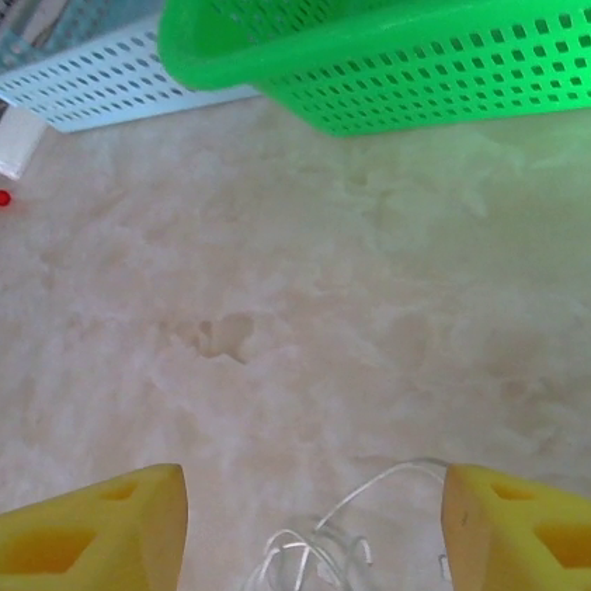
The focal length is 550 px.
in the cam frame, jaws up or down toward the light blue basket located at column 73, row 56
up
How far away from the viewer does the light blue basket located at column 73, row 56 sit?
approx. 376 mm
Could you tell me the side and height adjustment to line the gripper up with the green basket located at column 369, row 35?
right 19 mm, up 67 mm
